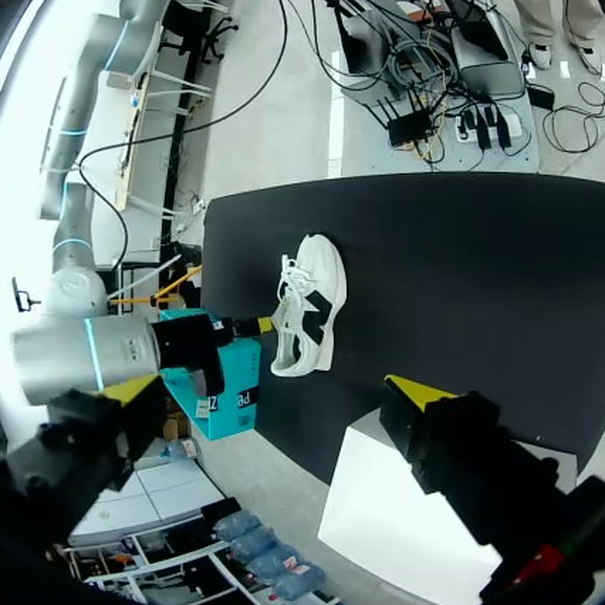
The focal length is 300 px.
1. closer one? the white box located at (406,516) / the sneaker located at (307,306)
Pretty sure it's the white box.
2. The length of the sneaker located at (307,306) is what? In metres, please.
Estimated 0.28 m.
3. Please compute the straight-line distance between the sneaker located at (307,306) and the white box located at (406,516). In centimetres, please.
~41 cm
